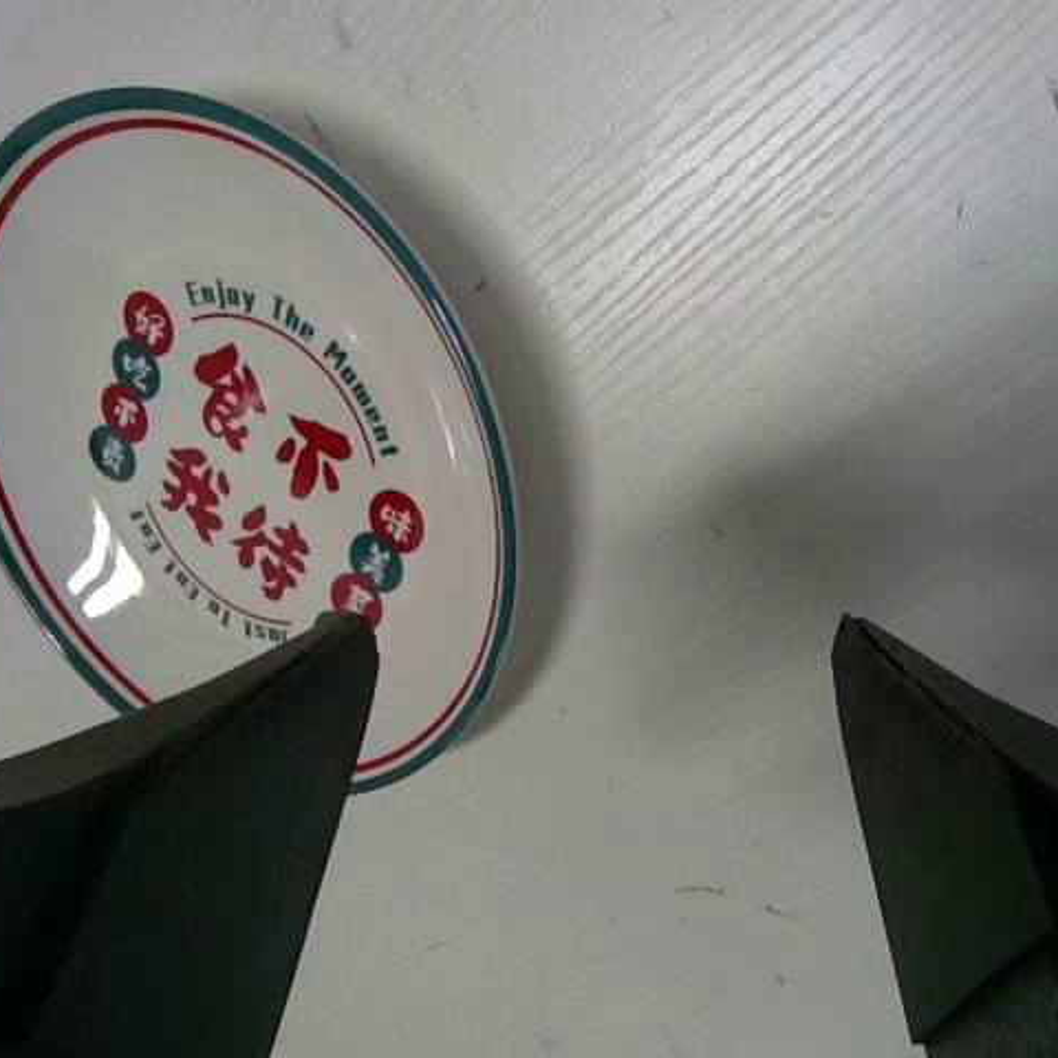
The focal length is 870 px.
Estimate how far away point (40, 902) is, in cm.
6.8
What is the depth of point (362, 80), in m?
0.211
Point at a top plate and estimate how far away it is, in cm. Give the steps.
Pixel: (225, 428)
Edges: (39, 116), (418, 765)
Apparent span = √((418 - 39)² + (765 - 116)²) = 752 px
Actual span ≈ 20.3 cm
Distance = focal length × actual span / apparent span = 870 × 20.3 / 752 = 23.5 cm
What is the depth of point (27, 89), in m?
0.249
